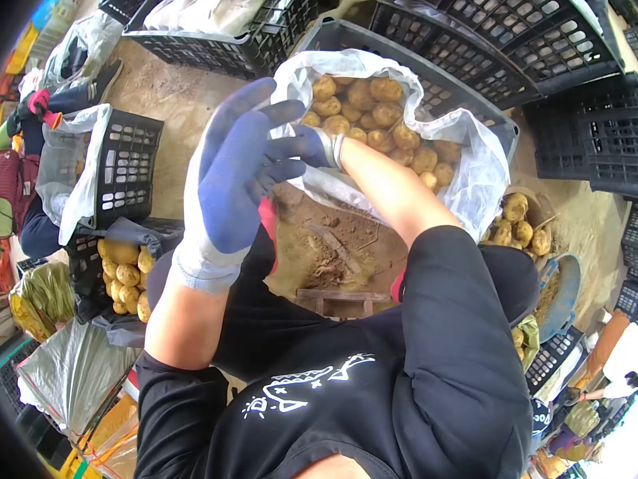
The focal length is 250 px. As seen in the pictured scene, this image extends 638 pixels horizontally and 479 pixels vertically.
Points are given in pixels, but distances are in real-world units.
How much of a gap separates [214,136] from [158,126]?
74.7 centimetres

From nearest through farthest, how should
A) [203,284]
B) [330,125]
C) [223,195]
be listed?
[223,195], [203,284], [330,125]

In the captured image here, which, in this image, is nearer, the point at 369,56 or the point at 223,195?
the point at 223,195

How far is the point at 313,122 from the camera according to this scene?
1.960 ft

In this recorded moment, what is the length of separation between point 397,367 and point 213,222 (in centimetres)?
23.0

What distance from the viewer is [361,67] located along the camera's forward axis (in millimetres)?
386

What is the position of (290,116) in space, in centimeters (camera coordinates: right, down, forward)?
(-2.4, -9.8, 17.9)

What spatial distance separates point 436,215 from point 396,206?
60mm

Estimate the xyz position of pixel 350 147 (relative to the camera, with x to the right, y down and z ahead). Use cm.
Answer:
(5.1, -15.0, 38.1)

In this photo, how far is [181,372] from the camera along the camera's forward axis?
0.24 metres

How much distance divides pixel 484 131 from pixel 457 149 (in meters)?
0.17

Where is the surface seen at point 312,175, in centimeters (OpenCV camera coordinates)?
(-1.2, -11.2, 42.3)

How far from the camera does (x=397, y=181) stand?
0.31 meters

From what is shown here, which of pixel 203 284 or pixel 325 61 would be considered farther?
pixel 325 61

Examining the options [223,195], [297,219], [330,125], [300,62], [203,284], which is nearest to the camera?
[223,195]

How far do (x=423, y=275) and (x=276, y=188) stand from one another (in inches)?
21.32

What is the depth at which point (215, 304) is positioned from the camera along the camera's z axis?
0.22 metres

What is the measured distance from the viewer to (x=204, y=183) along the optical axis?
0.15 metres

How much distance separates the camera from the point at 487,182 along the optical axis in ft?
1.32

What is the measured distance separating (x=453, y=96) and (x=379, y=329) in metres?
0.51

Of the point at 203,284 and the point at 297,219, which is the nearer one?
the point at 203,284

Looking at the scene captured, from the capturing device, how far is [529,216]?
59.1 cm

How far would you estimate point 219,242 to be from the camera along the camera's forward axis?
16.1 cm
